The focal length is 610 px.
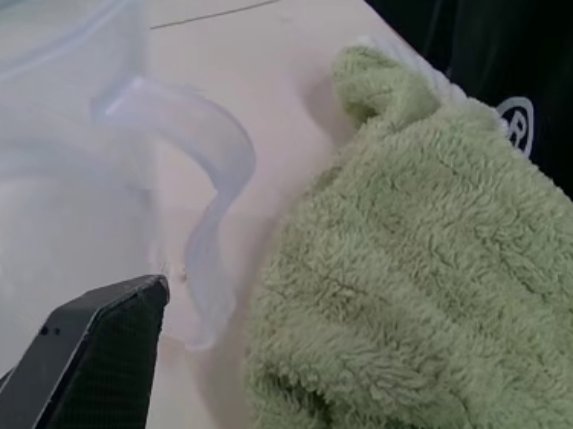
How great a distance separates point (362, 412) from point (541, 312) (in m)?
0.061

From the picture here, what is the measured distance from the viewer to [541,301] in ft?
0.544

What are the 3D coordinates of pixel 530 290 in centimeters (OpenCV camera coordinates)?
(6.8, 2.1, 16.7)

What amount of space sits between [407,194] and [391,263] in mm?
28

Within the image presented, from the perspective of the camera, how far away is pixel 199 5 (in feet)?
1.039

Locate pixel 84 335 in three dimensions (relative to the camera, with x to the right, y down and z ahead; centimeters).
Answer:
(-2.4, 1.4, 7.0)

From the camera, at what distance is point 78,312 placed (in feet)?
0.248

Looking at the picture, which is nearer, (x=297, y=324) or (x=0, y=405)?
(x=0, y=405)

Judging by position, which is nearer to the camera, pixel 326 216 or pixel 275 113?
pixel 326 216

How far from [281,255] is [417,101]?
0.095 metres

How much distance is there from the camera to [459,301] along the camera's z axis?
0.512ft

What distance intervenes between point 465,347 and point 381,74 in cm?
12.7

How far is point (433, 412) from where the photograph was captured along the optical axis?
13.2cm

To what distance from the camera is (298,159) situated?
0.231m

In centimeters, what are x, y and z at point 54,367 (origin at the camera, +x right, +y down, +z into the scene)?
(-2.6, 1.7, 6.5)

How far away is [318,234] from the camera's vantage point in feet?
0.535

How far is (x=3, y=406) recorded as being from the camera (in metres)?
0.060

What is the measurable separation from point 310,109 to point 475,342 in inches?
5.41

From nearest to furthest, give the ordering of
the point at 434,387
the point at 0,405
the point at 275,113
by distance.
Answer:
the point at 0,405
the point at 434,387
the point at 275,113

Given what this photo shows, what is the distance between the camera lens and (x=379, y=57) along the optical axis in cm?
24.8

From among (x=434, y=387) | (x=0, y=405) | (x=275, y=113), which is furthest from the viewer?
(x=275, y=113)

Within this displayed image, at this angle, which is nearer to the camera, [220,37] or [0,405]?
[0,405]

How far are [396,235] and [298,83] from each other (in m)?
0.124
